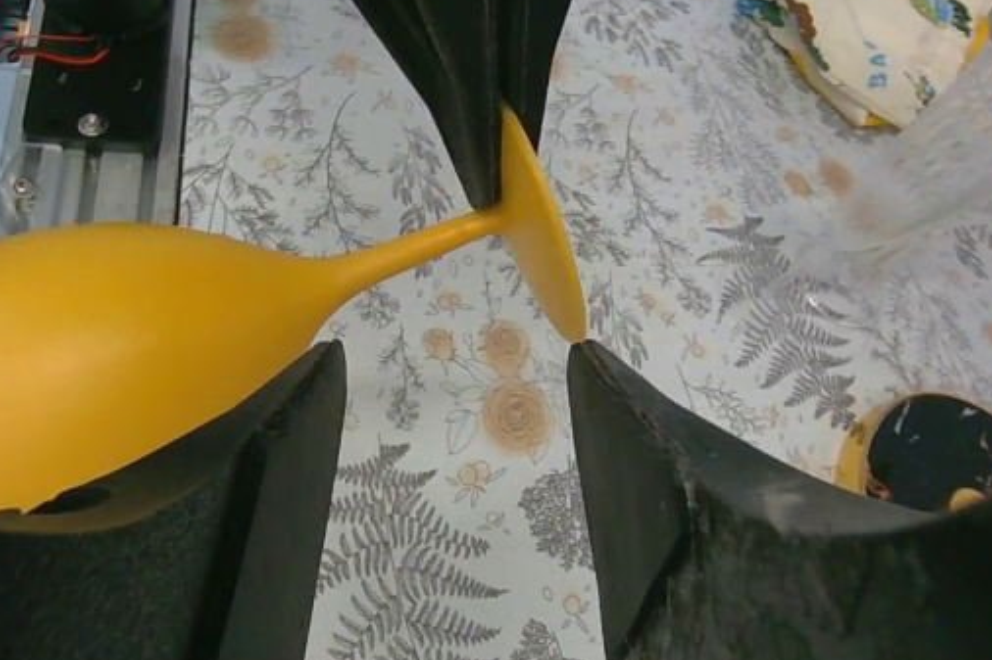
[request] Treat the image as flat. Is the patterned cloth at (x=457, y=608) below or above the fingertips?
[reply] below
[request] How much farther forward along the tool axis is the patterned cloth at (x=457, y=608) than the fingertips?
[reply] 2.5 cm
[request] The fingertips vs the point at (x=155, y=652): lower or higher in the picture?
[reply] higher
